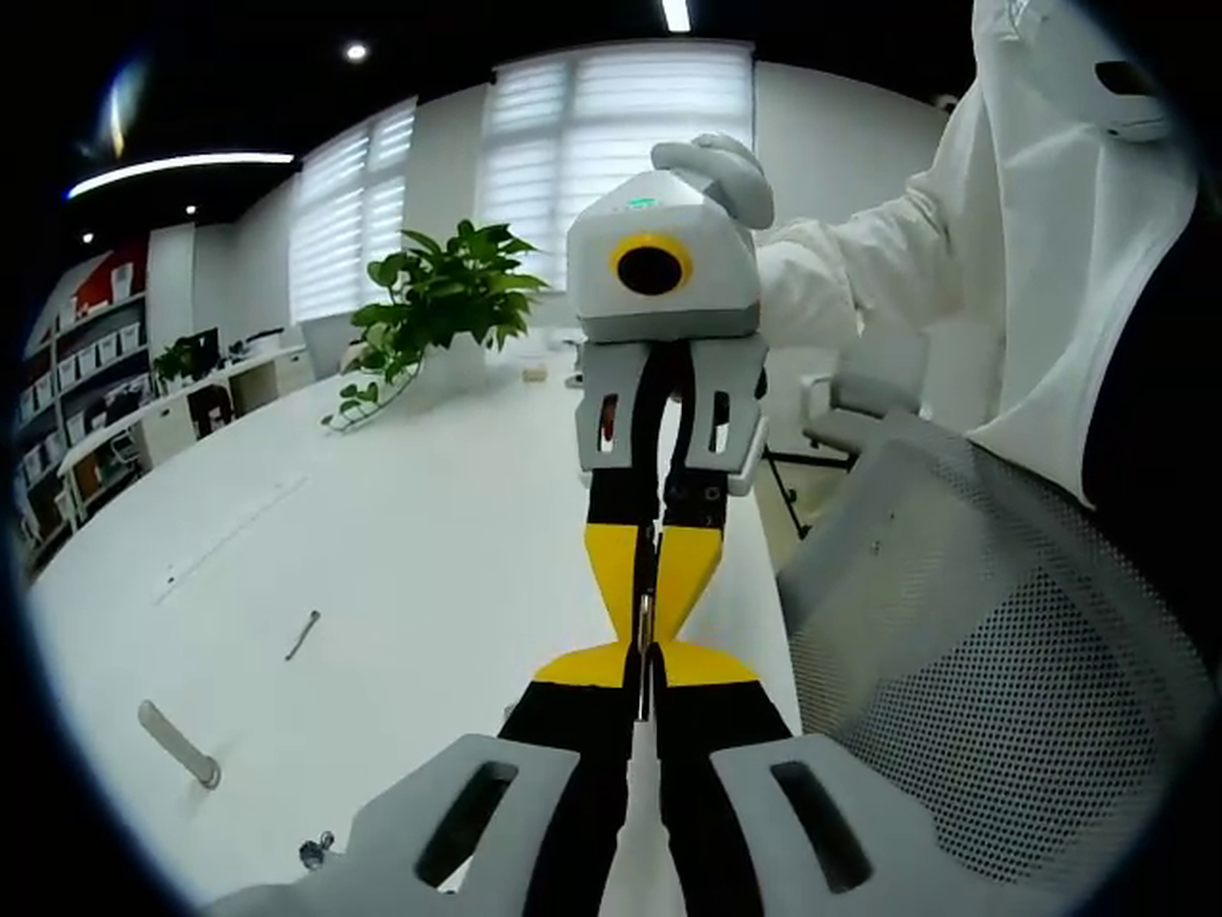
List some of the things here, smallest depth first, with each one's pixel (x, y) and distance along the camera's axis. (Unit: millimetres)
- green potted plant: [438, 293]; 592 mm
- gray mesh chair: [327, 339]; 1196 mm
- gray mesh chair: [881, 373]; 1673 mm

